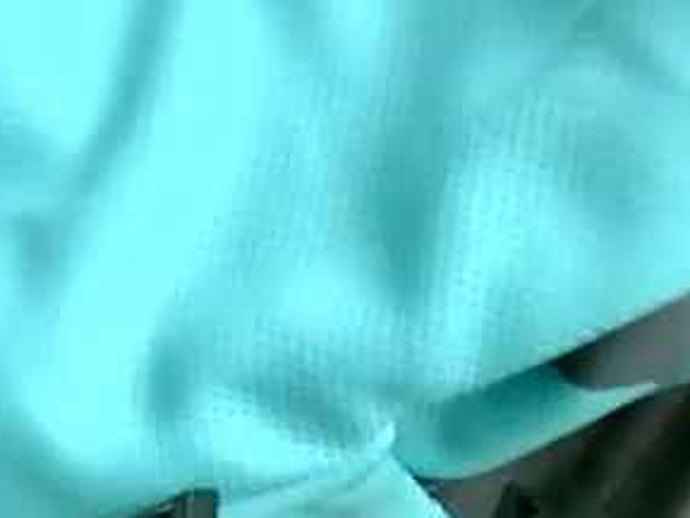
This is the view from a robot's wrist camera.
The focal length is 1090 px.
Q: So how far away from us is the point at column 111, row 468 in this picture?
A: I'd estimate 13.7 cm.
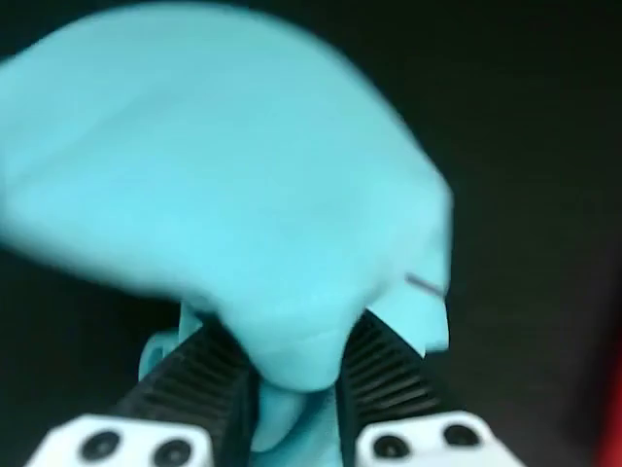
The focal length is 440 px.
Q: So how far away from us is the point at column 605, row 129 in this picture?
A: I'd estimate 18.3 cm.
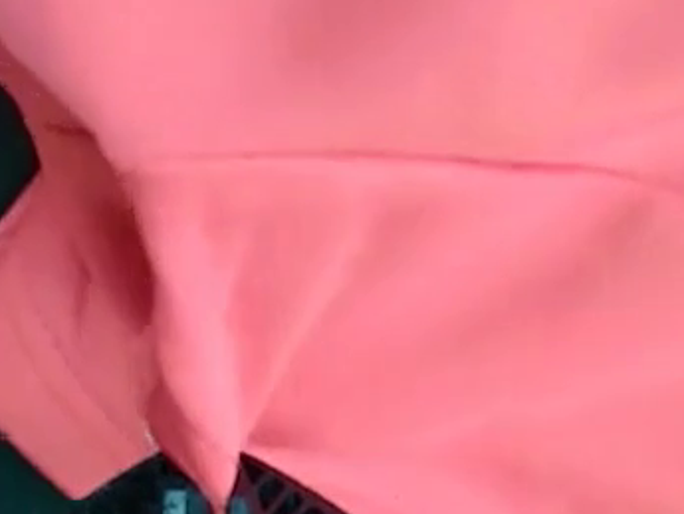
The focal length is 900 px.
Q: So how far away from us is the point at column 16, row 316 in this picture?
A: I'd estimate 14.0 cm.
